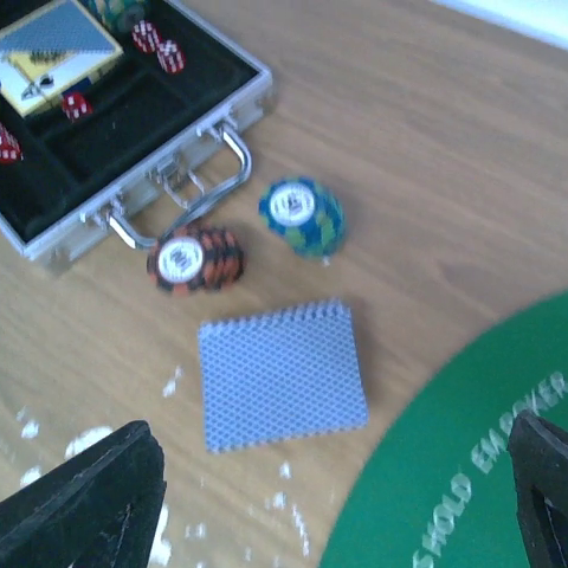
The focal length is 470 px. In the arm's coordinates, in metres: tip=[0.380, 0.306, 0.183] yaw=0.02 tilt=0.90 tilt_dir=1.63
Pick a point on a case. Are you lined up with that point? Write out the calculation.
Case: at (134, 153)
Going straight down, the gripper lands at: (354, 481)
Error right in the picture ≈ -0.135 m
Error up in the picture ≈ 0.195 m
Picture right, in the arm's axes = (cos(yaw), sin(yaw)) = (cos(0.02), sin(0.02)) = (1.000, 0.020)
Picture up, in the arm's axes = (-sin(yaw), cos(yaw)) = (-0.020, 1.000)
Move = error right × picture right + error up × picture up = -0.135 × (1.000, 0.020) + 0.195 × (-0.020, 1.000) = (-0.139, 0.192) m
Goal = tip + move = (0.380, 0.306) + (-0.139, 0.192) = (0.241, 0.498) m
Length of the move = √((-0.139)² + 0.192²) = 0.237 m
Lined up (within 0.02 m)? 0.237 ≥ 0.02, so no
